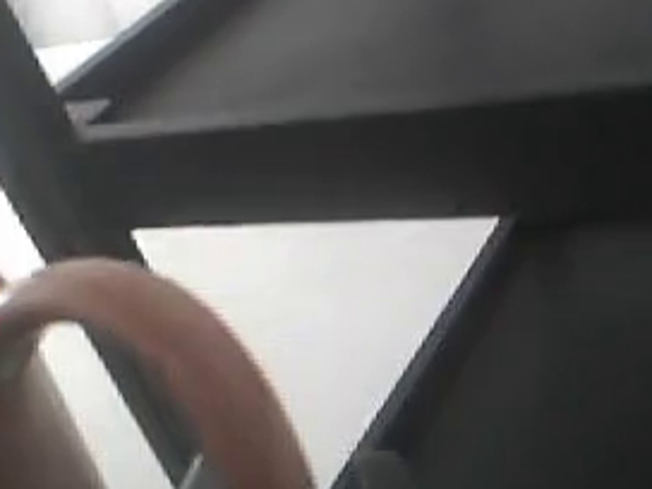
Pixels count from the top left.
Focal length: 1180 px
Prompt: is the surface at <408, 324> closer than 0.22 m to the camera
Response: no

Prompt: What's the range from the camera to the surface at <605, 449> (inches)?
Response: 14.6

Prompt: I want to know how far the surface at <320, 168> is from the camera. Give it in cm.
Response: 21.2

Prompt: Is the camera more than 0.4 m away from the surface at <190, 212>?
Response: no

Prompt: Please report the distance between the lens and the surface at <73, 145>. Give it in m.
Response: 0.240

